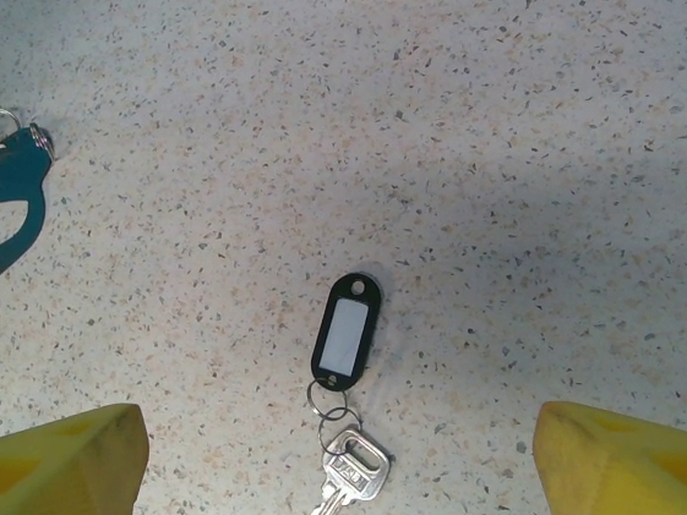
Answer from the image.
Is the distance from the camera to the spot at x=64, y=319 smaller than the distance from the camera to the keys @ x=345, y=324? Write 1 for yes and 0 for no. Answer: 0
